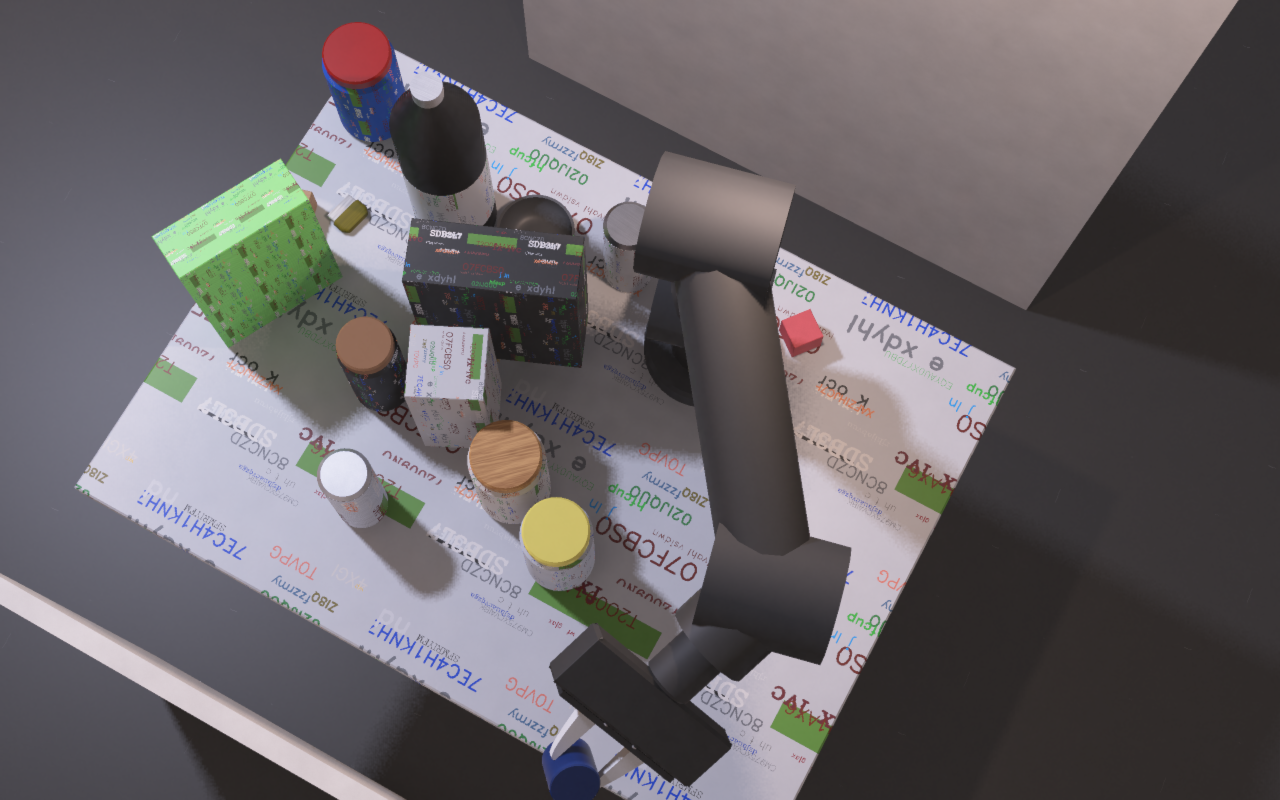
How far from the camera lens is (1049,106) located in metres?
2.011

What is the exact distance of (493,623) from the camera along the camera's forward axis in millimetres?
1798

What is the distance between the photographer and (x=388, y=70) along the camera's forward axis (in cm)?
182.2

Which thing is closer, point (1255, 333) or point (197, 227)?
point (197, 227)

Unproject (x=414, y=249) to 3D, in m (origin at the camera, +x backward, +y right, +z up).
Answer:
(-1.674, -0.214, 0.143)

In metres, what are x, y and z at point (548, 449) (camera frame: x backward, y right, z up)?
(-1.849, -0.096, -0.052)

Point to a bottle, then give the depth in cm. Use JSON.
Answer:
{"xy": [443, 152], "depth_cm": 167.6}

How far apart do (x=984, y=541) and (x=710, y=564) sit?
3.806 ft

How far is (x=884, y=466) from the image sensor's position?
72.75 inches

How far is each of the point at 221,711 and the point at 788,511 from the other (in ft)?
1.748

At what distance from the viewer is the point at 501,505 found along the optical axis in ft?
5.701

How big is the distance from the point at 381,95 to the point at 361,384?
0.313m

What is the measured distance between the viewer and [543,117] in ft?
8.579

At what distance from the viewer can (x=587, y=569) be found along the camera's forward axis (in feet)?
5.800

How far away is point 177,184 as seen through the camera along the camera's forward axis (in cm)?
257.9

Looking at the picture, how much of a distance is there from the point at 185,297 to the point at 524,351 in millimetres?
879

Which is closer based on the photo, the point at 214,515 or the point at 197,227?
the point at 197,227

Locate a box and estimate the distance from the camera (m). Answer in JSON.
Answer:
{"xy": [501, 287], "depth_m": 1.664}

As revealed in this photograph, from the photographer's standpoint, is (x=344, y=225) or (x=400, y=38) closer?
(x=344, y=225)
